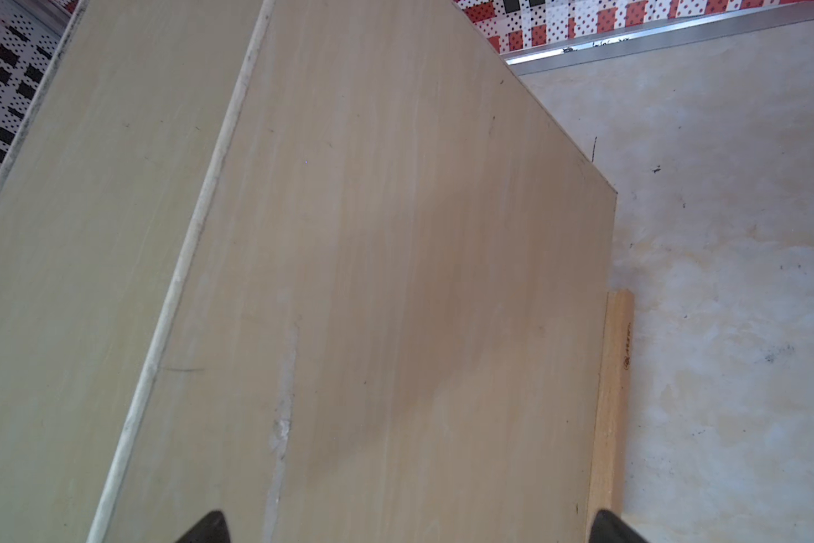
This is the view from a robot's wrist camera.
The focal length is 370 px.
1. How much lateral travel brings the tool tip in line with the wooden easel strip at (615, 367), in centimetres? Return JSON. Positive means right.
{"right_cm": 16.8}
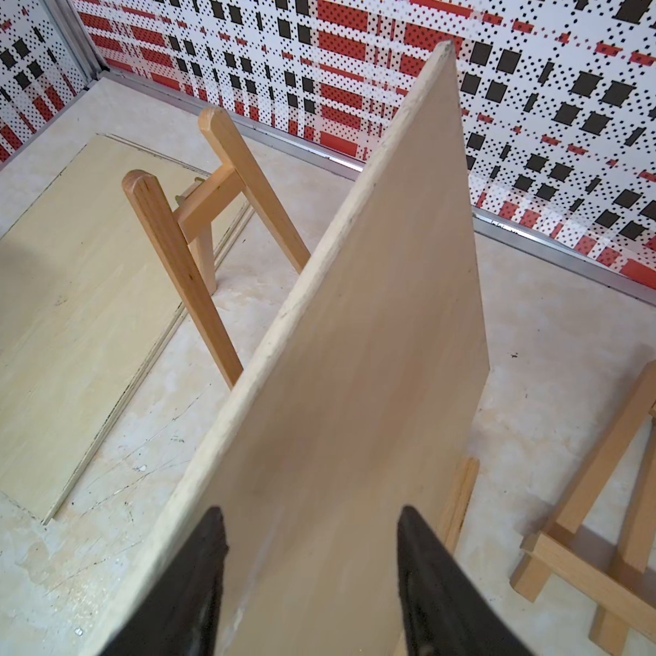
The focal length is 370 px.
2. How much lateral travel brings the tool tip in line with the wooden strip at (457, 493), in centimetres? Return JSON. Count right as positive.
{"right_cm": 13.9}
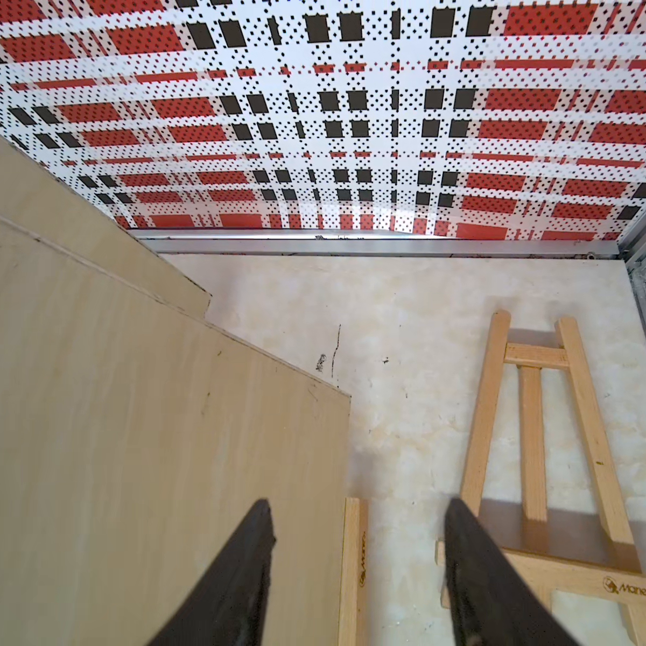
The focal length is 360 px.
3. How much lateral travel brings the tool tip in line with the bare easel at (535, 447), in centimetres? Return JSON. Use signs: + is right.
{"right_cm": 18.6}
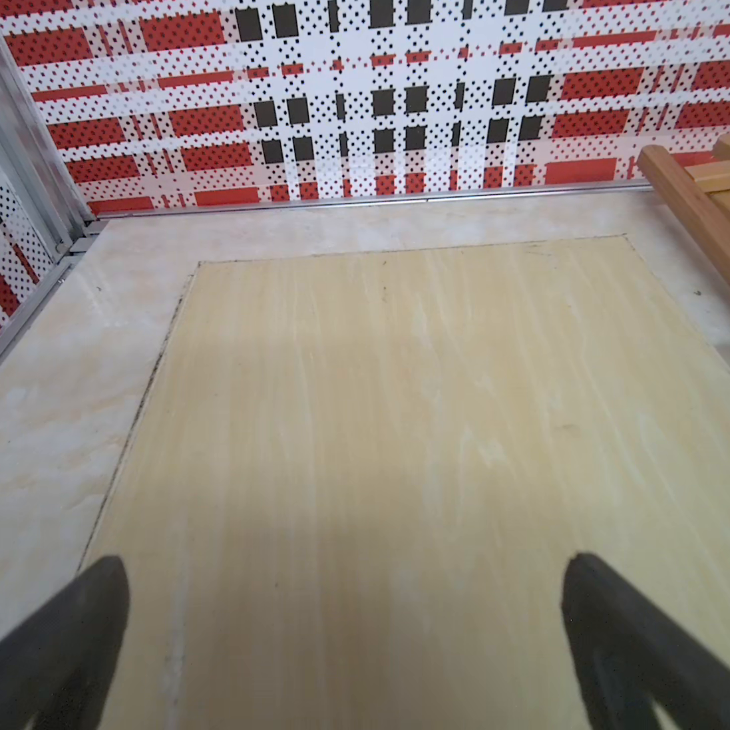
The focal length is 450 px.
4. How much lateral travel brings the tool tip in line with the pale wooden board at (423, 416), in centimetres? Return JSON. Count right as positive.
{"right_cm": 4.2}
